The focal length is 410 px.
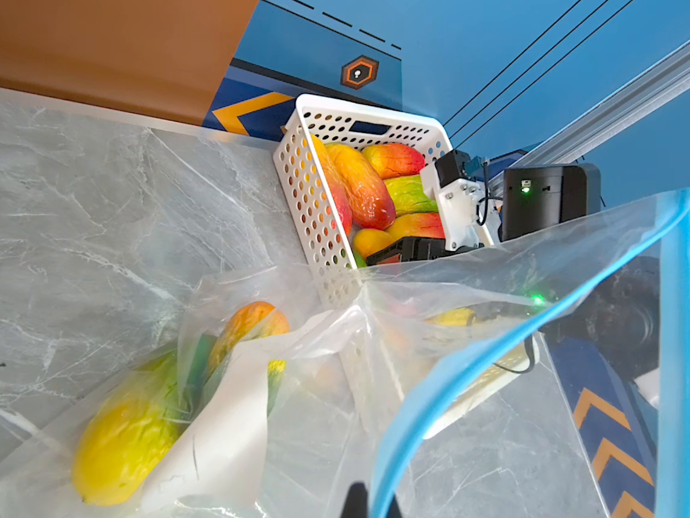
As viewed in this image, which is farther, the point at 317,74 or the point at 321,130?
the point at 321,130

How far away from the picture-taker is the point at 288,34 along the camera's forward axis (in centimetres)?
40.0

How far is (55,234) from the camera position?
13.18 inches

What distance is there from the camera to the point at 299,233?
1.525 feet

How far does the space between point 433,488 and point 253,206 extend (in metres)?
0.35

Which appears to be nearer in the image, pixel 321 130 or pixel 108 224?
pixel 108 224

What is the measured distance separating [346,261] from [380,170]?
17.6 centimetres

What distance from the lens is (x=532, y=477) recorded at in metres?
0.52

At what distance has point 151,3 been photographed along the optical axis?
0.34m

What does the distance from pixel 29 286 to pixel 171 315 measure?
3.80 inches

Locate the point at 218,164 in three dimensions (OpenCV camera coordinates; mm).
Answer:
(-132, -93, 444)

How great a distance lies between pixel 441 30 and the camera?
0.44 m

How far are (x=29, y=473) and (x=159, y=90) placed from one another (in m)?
0.32

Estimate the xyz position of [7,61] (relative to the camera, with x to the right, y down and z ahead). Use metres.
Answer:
(-0.274, -0.150, 0.359)

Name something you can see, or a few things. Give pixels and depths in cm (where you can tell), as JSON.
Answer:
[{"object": "clear bag", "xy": [497, 482]}, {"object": "yellow-green fruit", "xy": [125, 440], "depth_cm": 26.1}]

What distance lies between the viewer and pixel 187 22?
1.194 feet

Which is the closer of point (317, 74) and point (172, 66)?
point (172, 66)

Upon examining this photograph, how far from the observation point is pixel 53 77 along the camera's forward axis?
380 millimetres
